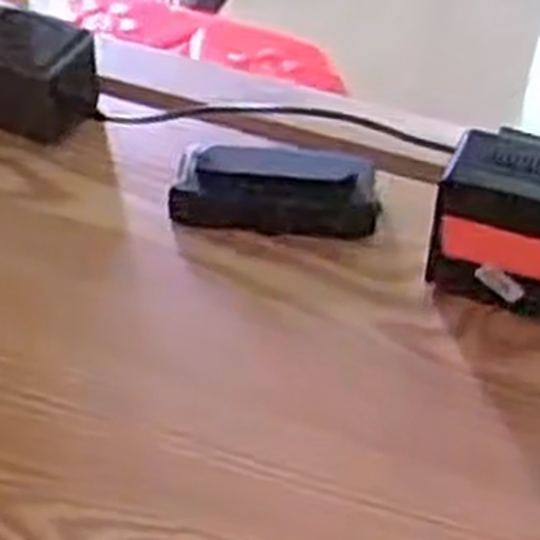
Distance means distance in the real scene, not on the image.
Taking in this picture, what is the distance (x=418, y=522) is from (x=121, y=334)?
0.566 ft

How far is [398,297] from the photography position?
61.4 centimetres

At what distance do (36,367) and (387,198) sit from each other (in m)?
0.213

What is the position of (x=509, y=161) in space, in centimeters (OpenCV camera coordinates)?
(11.3, -5.1, 57.7)

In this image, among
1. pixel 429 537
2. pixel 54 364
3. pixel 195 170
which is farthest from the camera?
pixel 195 170

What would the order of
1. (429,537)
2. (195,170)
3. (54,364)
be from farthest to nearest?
1. (195,170)
2. (54,364)
3. (429,537)

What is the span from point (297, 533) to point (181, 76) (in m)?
0.370

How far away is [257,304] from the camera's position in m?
0.613

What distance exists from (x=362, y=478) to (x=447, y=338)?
0.096 meters

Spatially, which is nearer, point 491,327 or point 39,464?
point 39,464

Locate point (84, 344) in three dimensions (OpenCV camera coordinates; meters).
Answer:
(-0.089, 0.036, 0.586)

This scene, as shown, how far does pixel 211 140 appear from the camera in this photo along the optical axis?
0.675 metres

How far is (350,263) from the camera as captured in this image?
631 millimetres

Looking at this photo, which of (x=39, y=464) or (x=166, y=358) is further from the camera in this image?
(x=166, y=358)

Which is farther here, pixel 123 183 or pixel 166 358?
pixel 123 183

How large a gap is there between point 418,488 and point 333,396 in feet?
0.210

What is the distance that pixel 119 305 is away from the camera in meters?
0.608

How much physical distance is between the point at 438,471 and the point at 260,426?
0.273 feet

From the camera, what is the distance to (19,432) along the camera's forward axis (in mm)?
542

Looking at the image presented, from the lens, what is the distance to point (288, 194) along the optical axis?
64.0 centimetres

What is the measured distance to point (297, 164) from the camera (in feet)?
2.108

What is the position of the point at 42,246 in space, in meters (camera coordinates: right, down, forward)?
(-0.117, -0.012, 0.632)

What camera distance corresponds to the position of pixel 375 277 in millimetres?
624
